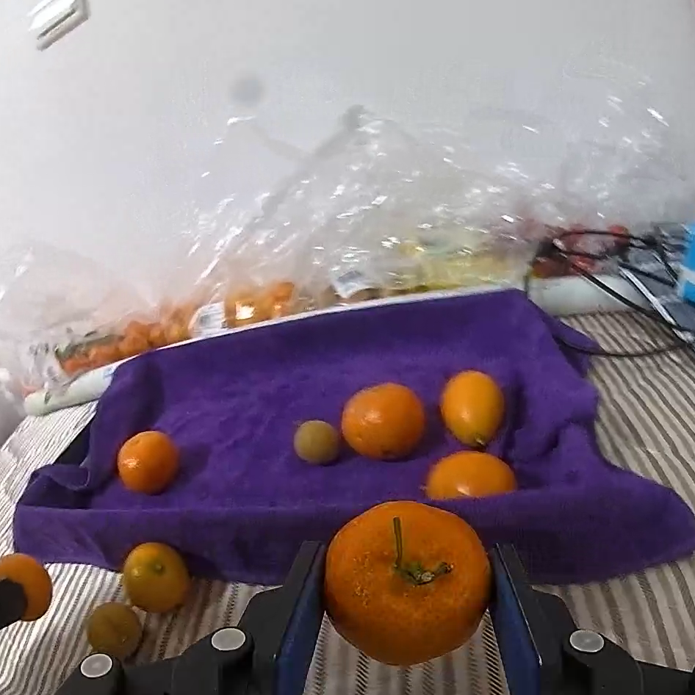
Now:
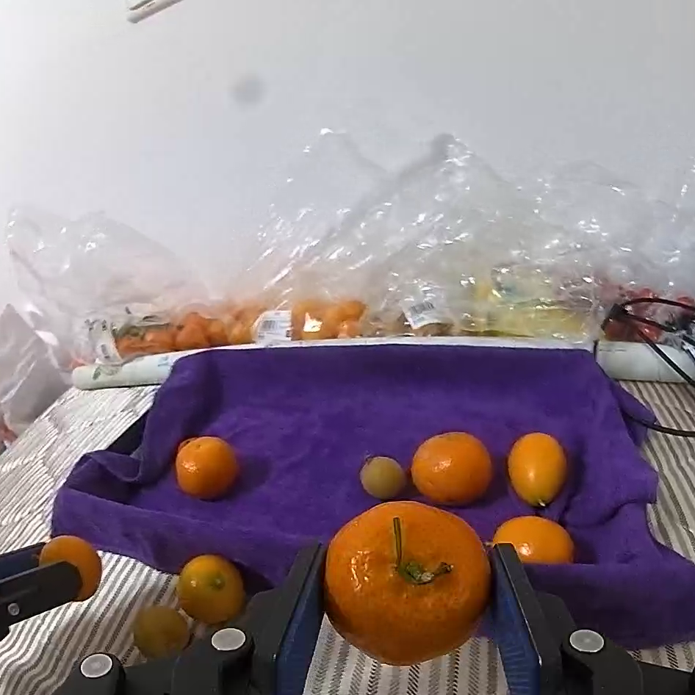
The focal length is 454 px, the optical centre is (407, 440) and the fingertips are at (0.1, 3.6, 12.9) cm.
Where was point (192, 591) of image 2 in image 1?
[136, 581]
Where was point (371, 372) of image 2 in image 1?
[303, 345]
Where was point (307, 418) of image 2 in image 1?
[245, 400]
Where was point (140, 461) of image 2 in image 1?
[88, 469]
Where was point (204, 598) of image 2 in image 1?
[147, 585]
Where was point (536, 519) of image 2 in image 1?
[473, 454]
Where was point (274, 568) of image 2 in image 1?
[212, 545]
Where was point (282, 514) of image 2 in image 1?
[223, 495]
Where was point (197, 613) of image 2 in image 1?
[146, 604]
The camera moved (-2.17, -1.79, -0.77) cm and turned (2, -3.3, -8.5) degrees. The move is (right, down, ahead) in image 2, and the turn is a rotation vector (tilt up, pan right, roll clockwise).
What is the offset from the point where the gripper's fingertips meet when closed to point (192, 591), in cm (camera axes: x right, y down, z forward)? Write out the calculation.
Same point in image 1: (136, 581)
Lens distortion: too large to triangulate
Depth by eye ≈ 18.1 cm
Right of the camera ≈ -9.7 cm
Down from the camera ≈ 6.8 cm
Offset = (right, down, depth) - fingertips = (-9.7, 6.8, 18.1) - (0.1, 3.6, 12.9) = (-9.8, 3.2, 5.2) cm
If I closed now, would that point be between the fingertips? no
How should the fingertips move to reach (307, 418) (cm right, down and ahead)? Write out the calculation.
Same point in image 1: (245, 400)
Lens distortion: too large to triangulate
Depth by eye ≈ 33.4 cm
Right of the camera ≈ -7.5 cm
Down from the camera ≈ -1.7 cm
Offset = (right, down, depth) - fingertips = (-7.5, -1.7, 33.4) - (0.1, 3.6, 12.9) = (-7.6, -5.3, 20.5) cm
If I closed now, would that point be between the fingertips? no
